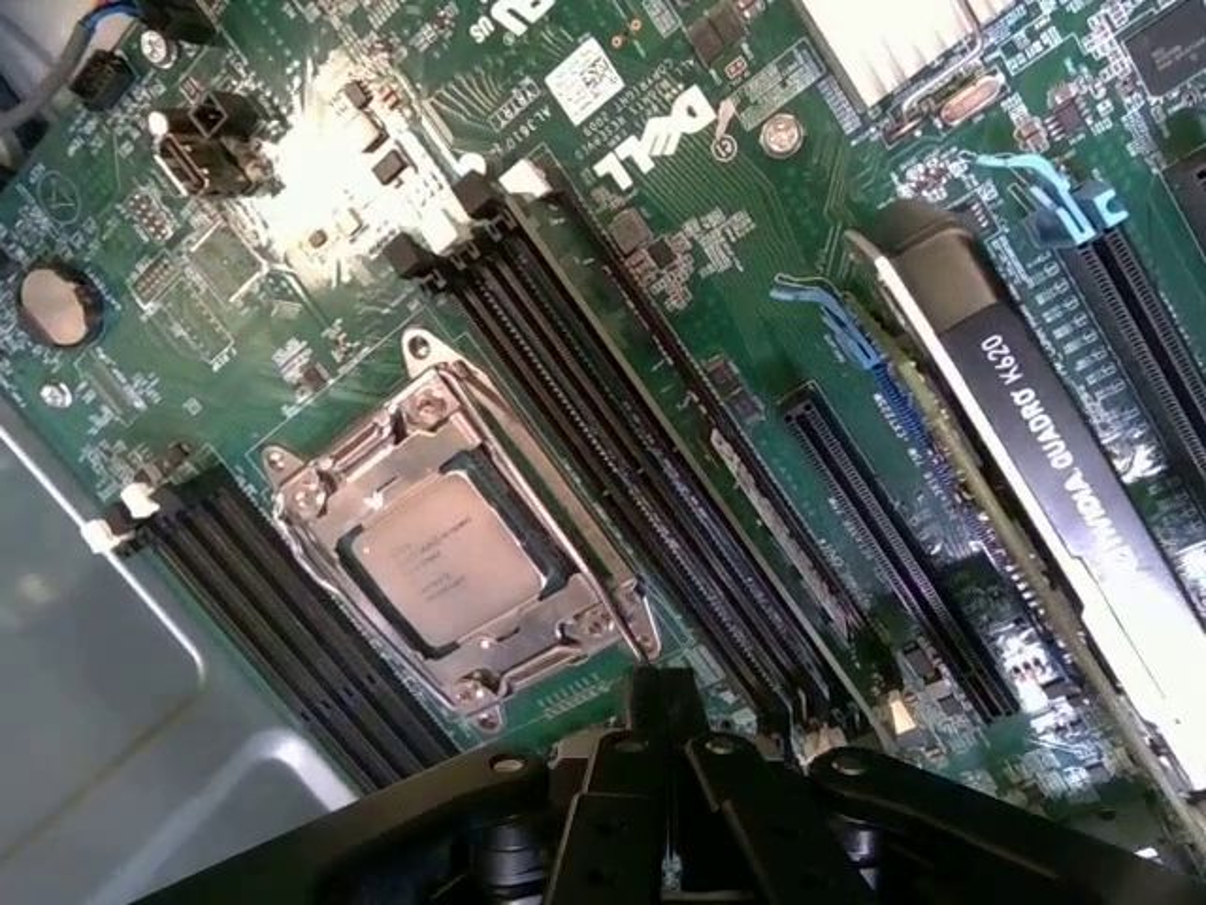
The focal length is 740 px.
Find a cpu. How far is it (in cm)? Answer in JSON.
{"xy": [445, 559], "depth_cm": 19.0}
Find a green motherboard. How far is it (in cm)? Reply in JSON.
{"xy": [756, 338], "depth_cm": 16.2}
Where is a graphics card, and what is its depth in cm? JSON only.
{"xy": [1054, 474], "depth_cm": 9.0}
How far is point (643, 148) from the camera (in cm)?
15.3
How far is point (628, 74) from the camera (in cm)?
14.9
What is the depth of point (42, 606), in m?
0.196
